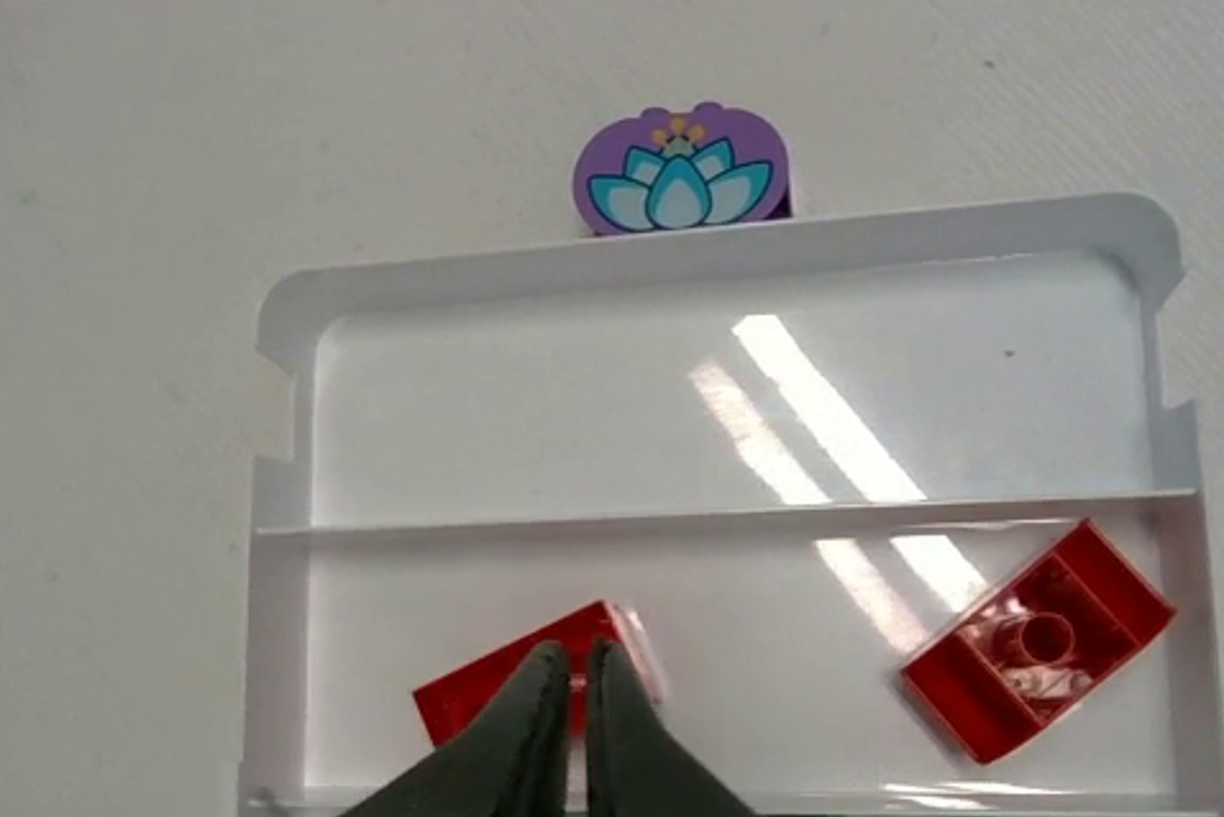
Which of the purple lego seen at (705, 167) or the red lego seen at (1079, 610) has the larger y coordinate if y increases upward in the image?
the purple lego
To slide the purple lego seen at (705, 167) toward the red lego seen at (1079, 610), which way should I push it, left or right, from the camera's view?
right
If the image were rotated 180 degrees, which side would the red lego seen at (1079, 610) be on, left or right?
left
